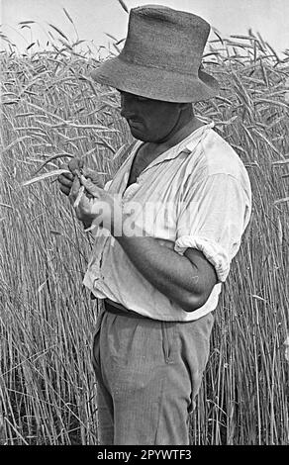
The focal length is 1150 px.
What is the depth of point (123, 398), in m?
2.887
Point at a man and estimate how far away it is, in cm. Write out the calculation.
Pixel: (160, 231)
Opposite edges: (148, 444), (172, 11)
Size in the image = √((172 − 148)² + (444 − 11)²) = 434 px
True size ≈ 107.1 cm
Distance from the camera = focal length × true size / size in the image = 1150 × 107.1 / 434 = 283.8 cm
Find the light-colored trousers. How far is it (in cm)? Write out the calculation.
Pixel: (147, 377)
Opposite edges: (132, 444), (161, 322)
Size in the image = √((161 − 132)² + (444 − 322)²) = 125 px
True size ≈ 31.7 cm
Distance from the camera = focal length × true size / size in the image = 1150 × 31.7 / 125 = 291.6 cm
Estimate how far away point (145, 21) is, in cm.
284.5
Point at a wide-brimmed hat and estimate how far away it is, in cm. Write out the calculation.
Pixel: (161, 56)
Opposite edges: (93, 71), (202, 53)
Size in the image = √((202 − 93)² + (71 − 53)²) = 110 px
True size ≈ 27.1 cm
Distance from the camera = focal length × true size / size in the image = 1150 × 27.1 / 110 = 283.3 cm
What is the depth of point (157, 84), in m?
2.793
